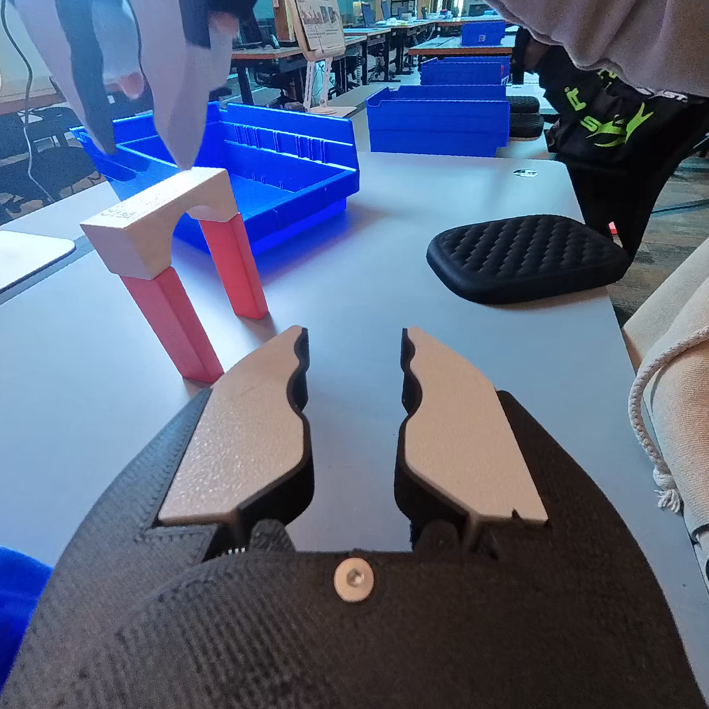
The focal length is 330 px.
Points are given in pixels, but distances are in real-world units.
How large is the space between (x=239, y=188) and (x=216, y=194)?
0.362 meters

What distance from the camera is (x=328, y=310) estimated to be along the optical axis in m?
0.306

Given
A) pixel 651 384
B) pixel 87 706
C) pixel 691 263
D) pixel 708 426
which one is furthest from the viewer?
pixel 691 263

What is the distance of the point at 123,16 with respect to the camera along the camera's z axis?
6.66 inches

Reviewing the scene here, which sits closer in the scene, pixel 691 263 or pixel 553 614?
pixel 553 614

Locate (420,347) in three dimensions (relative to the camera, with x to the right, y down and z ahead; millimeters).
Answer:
(22, -3, 112)

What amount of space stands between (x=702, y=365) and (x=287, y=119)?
1.652ft

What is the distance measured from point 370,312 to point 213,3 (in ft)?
0.683

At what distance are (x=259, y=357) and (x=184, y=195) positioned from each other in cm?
14.4

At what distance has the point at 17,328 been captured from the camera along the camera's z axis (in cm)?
30.4

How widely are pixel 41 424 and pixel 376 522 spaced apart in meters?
0.235

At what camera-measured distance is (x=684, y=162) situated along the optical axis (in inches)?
105.66

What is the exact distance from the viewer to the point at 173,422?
82 millimetres

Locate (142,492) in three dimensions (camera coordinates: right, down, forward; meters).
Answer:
(-0.042, 0.027, 0.066)

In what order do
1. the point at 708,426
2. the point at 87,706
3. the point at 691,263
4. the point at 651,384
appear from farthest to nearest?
the point at 691,263 → the point at 651,384 → the point at 708,426 → the point at 87,706

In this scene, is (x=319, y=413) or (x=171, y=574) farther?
(x=319, y=413)

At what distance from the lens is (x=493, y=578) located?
0.050 meters

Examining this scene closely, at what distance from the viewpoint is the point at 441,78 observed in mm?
1159

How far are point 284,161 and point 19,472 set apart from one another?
460 mm

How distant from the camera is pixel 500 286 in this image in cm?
29.0

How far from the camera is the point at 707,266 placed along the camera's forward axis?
0.213m

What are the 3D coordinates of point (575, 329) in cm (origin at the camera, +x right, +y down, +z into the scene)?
(18.3, -2.1, 27.3)

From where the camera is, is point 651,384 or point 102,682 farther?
point 651,384
